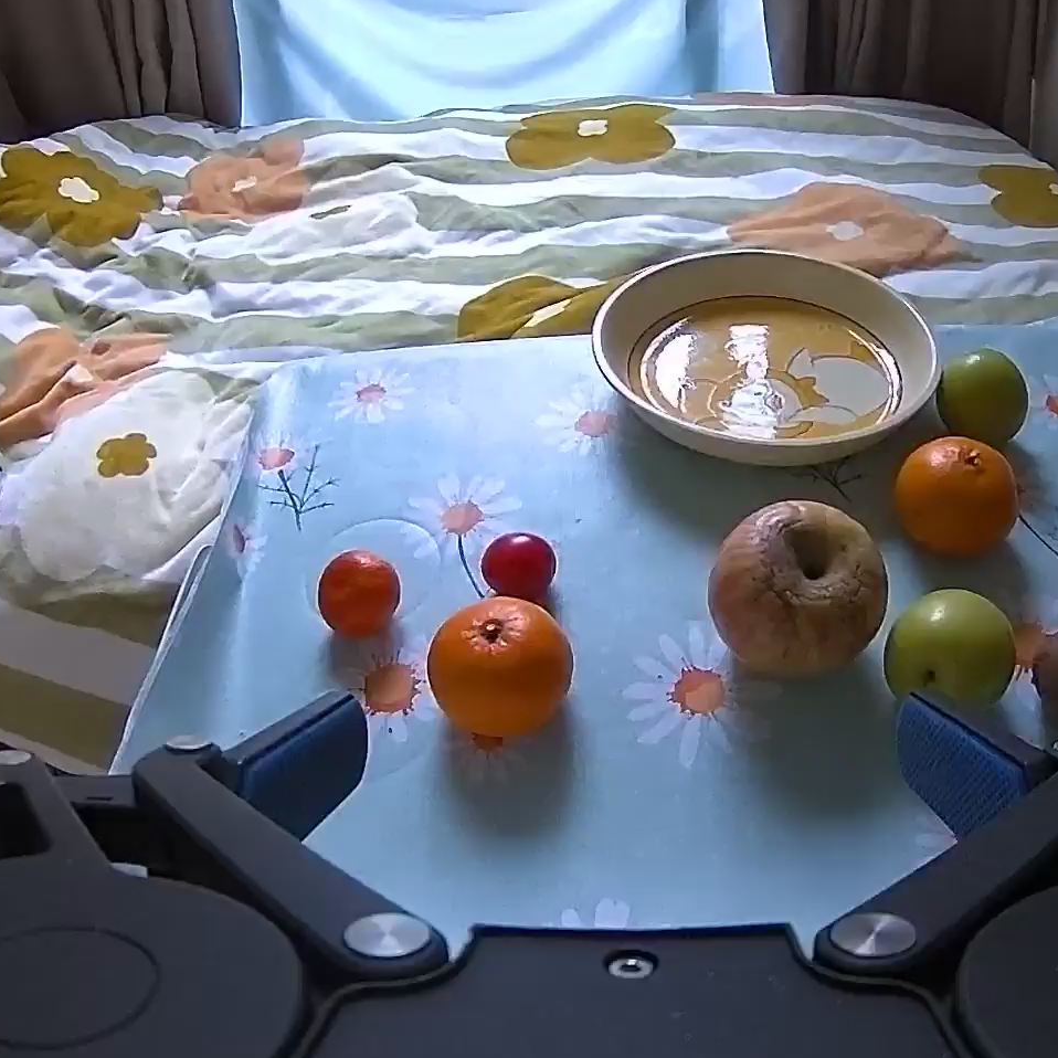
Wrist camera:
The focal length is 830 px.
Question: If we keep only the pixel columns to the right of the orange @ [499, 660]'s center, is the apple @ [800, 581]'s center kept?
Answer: yes

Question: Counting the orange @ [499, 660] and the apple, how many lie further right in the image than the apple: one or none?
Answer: none

